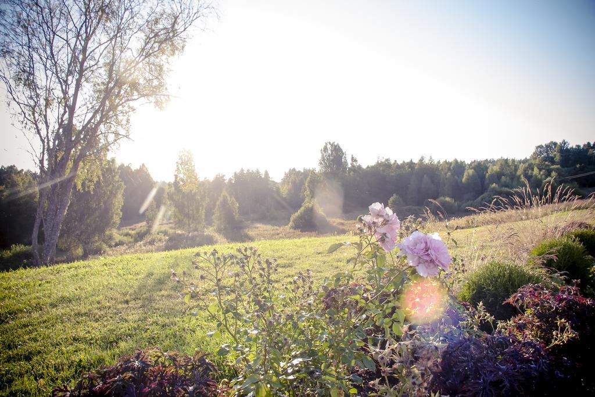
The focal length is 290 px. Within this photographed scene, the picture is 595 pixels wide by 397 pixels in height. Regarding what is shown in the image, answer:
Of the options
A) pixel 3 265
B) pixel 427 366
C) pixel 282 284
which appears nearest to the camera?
pixel 427 366

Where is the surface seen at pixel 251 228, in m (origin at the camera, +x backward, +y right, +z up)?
(-25.03, -3.92, -2.54)

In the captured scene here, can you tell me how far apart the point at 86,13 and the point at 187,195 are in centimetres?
1341

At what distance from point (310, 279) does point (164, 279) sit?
435cm

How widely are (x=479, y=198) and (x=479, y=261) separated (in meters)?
31.6

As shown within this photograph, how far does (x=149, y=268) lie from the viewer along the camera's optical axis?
6438 millimetres

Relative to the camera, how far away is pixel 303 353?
5.90ft

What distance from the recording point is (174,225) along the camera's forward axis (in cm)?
2617

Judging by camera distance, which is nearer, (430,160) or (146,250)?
(146,250)

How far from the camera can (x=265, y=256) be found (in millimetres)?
7141

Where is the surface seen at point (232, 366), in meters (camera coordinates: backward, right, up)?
(-2.51, -0.56, -1.45)

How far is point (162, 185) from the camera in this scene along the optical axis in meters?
49.7

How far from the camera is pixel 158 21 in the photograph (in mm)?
10422

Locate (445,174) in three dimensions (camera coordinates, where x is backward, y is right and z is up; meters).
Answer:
(-38.28, 19.49, 3.20)

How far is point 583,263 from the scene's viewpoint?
397 centimetres

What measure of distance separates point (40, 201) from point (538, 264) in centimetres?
1240

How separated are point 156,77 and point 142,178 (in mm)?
41272

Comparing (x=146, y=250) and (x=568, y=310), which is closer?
(x=568, y=310)

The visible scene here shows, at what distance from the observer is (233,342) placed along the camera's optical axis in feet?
9.71

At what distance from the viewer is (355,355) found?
5.23 feet

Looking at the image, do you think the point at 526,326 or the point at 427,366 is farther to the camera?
the point at 526,326

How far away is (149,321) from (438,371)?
3.69 metres

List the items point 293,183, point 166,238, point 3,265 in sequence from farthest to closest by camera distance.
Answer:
point 293,183
point 166,238
point 3,265
